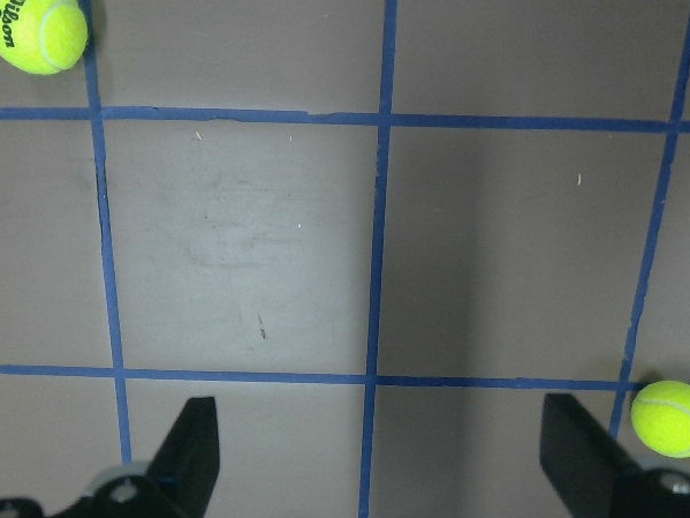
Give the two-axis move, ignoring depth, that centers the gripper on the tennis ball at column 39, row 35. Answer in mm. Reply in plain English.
223 mm to the left and 156 mm up in the gripper frame.
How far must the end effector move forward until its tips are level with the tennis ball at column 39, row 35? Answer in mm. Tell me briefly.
242 mm in the pointing direction.
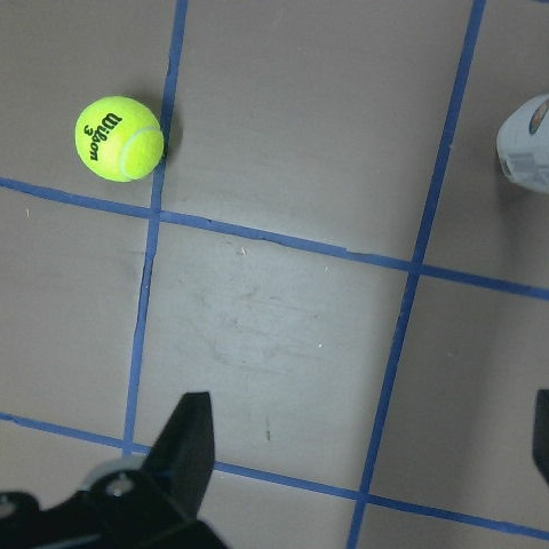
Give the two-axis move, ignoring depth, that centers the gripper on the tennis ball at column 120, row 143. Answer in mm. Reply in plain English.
178 mm to the left and 83 mm up in the gripper frame.
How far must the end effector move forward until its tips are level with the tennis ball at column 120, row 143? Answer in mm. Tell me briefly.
262 mm in the pointing direction.
